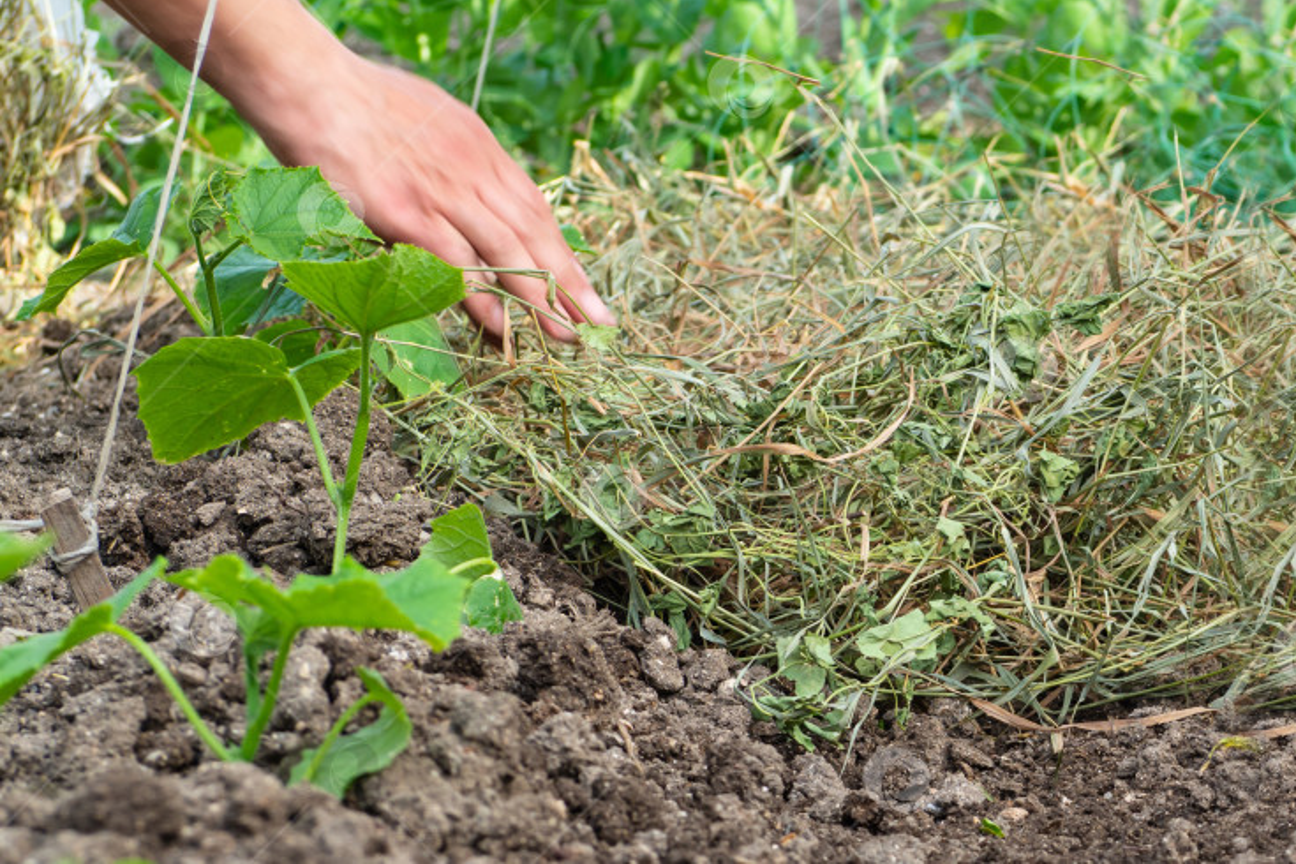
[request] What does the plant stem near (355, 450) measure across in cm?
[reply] 0.7
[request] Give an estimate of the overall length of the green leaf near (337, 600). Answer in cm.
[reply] 10.2
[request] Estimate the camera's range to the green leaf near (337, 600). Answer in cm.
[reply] 67.2
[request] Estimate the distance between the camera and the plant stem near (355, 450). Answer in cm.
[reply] 81.0
